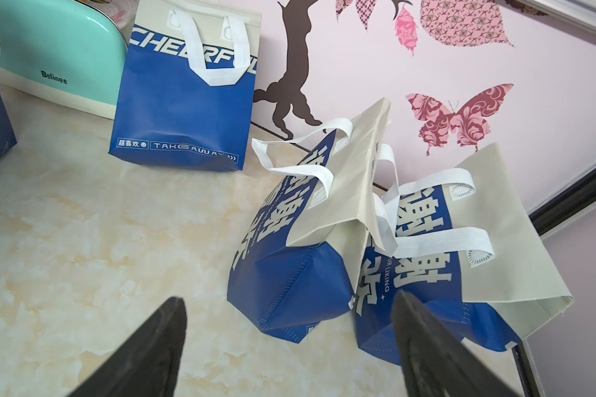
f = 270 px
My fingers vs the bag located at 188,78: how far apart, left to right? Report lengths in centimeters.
15.8 left
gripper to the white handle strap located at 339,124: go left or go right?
right
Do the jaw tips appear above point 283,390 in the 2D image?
yes
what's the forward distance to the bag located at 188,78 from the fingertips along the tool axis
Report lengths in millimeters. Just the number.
358
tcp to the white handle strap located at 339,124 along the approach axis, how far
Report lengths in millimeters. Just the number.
238
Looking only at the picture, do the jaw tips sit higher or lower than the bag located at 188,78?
lower
